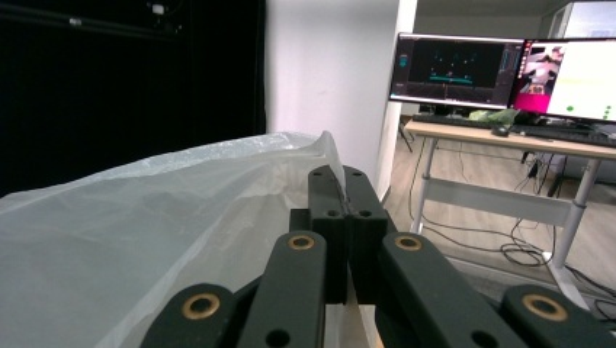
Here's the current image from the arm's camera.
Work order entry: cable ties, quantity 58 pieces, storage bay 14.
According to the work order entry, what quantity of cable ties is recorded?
The recorded quantity of cable ties is 58 pieces.
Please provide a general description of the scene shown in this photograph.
A black gripper with brass-coloured fittings is closed on a sheet of whitish, translucent material that extends across the left side of the view. On the right, a desk with a light-coloured top and metal legs supports two illuminated screens, with cables lying on the floor beneath it. A dark area occupies the upper left, beside a pale vertical surface.
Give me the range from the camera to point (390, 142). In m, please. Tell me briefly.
2.11 m or so.
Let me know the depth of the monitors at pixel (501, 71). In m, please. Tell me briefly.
1.57 m, roughly.
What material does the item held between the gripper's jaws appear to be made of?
Thin, translucent plastic.
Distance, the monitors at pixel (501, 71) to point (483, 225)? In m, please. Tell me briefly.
1.06 m
